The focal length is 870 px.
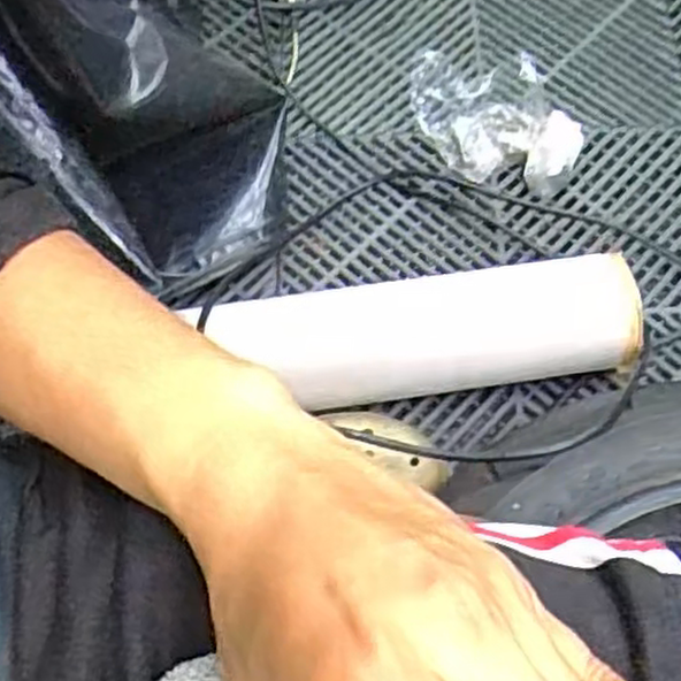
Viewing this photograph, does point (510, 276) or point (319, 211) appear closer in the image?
point (510, 276)

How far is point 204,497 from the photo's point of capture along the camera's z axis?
9.45 inches

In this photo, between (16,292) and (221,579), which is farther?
(16,292)

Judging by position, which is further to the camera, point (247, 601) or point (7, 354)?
point (7, 354)

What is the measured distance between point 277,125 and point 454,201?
0.540 ft

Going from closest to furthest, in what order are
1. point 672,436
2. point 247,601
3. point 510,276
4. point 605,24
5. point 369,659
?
point 369,659
point 247,601
point 672,436
point 510,276
point 605,24

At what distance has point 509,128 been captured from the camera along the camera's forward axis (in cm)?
73.4

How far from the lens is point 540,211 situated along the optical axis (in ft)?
2.395

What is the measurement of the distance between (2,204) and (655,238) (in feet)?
1.874

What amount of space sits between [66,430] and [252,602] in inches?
3.48

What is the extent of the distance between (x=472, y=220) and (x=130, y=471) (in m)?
0.531

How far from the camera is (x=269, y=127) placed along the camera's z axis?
692 millimetres

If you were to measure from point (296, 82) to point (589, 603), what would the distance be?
64.4 centimetres

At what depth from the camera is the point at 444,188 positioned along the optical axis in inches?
29.52

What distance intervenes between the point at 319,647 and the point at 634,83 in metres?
0.711

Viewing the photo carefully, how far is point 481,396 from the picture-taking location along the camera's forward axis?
2.233 feet

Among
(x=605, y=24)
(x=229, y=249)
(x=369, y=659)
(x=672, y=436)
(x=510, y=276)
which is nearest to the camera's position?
(x=369, y=659)

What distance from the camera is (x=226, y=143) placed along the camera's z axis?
0.691 m

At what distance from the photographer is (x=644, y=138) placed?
75.5 cm

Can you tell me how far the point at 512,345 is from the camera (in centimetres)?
60.2

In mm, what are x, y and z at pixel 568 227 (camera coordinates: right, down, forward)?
(191, -95, 723)

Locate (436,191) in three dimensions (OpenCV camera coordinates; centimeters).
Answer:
(8.3, -12.9, 75.1)

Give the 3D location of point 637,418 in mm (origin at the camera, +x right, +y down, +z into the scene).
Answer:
(184, 48, 532)
